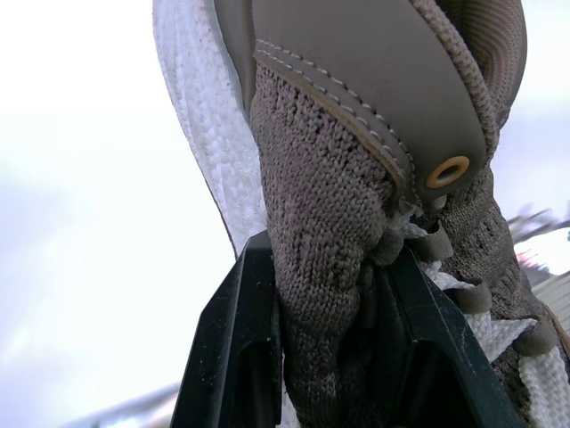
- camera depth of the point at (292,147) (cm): 6.1
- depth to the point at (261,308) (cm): 6.2
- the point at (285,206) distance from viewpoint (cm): 6.4
